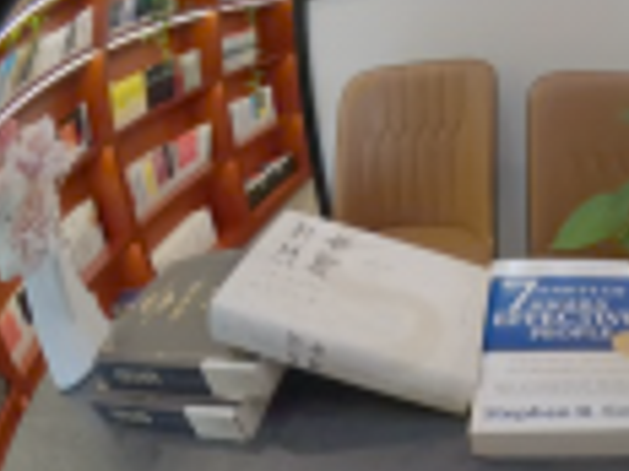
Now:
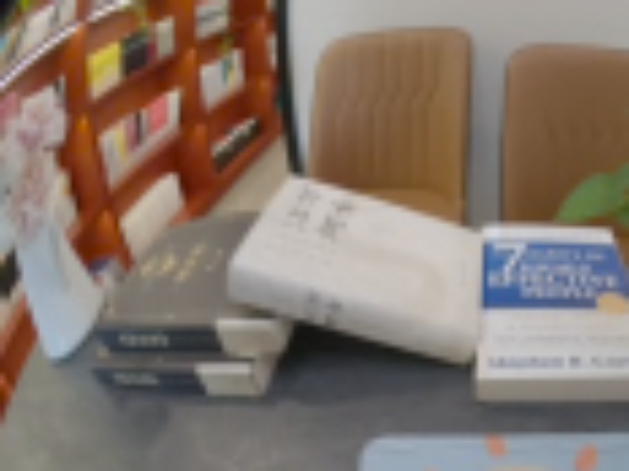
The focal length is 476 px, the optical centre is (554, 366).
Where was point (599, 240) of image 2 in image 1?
[618, 274]
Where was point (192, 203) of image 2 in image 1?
[225, 239]
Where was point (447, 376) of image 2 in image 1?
[443, 426]
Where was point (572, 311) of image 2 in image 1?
[583, 353]
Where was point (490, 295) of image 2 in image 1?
[493, 336]
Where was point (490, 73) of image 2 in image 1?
[514, 103]
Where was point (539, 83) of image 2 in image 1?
[562, 112]
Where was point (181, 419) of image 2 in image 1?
[171, 460]
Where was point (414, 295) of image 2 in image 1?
[406, 336]
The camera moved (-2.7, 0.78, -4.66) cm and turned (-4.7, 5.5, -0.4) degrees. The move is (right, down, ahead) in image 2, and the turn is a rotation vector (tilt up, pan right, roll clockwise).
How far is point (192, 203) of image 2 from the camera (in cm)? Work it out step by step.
Match in image 1: (225, 239)
Lens distortion: too large to triangulate
Depth ~ 173.0 cm
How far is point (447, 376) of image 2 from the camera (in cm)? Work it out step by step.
Match in image 1: (443, 426)
Lens distortion: small
Without the rotation = (443, 426) rotated by (4.7, -5.5, 0.4) degrees = (394, 387)
Shift in x = 394 - 447 = -53 px
Pixels from centre = 394 - 554 = -160 px
Depth = (focal length * move right - pixels from centre * move ahead) / shift = (476 * (-2.7) - (-160) * (-4.66)) / (-53) = (-1285.2 - 745.6) / (-53) = -2030.8 / (-53) = 38.3 cm
